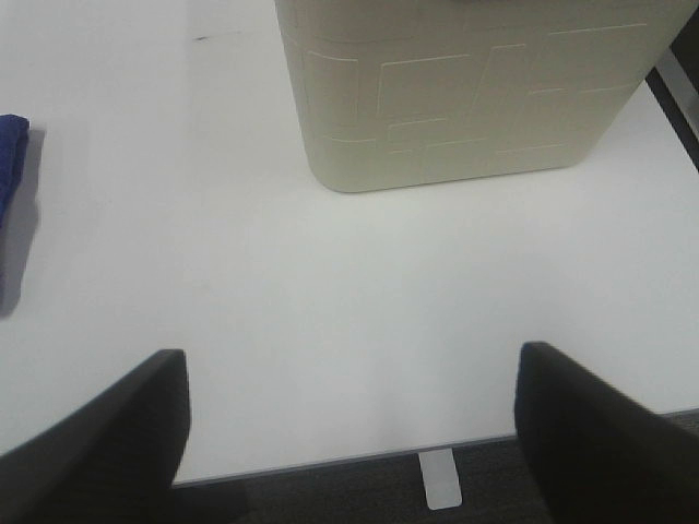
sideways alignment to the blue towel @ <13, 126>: 23.1 cm to the left.
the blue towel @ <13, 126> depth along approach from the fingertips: 29.6 cm.
